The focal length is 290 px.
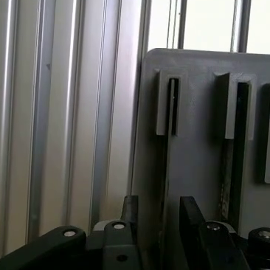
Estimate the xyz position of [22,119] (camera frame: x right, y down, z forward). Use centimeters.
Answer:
(-7.0, -1.0, 18.1)

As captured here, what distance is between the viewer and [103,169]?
18.6 cm

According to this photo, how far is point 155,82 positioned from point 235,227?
92 mm

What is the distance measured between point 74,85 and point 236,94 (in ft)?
0.316

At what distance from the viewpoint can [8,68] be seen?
7.04 inches

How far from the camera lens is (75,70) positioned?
7.10 inches

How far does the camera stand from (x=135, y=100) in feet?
0.590

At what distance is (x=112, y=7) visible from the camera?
0.177 m

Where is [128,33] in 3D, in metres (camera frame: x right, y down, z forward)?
(-0.004, -0.063, 0.177)

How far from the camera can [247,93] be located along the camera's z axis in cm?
14.5

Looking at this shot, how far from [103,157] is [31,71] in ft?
0.228

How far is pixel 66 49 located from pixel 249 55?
0.366 ft

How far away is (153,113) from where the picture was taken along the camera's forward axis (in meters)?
0.177

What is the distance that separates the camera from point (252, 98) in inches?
5.78

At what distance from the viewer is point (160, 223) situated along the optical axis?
17.8cm

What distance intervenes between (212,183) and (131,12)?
0.116 metres

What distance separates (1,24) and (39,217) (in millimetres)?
124

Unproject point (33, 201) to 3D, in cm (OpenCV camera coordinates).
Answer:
(-6.5, 4.2, 18.6)
